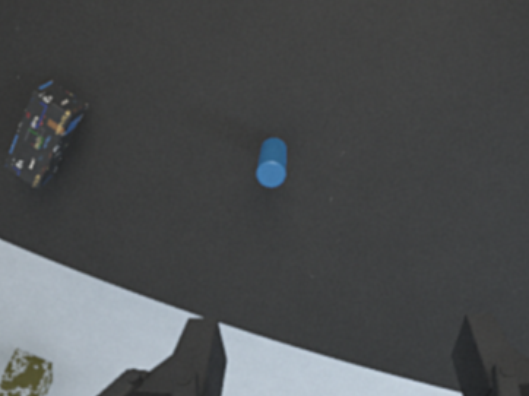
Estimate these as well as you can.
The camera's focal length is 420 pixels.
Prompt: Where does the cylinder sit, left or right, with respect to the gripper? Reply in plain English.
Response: The cylinder lies to the gripper's left.

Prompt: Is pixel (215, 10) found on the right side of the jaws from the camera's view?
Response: No

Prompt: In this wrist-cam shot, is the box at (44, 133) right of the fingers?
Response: No

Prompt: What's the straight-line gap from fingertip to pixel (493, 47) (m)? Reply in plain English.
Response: Pixel (493, 47) lies roughly 0.289 m from the fingertips.

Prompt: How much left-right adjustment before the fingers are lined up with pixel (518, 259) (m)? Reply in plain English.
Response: The lateral move that lines the hand up with pixel (518, 259) is 0.221 m right.

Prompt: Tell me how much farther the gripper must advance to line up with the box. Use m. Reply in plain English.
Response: The approach depth from the fingertips to the box is about 0.203 m.

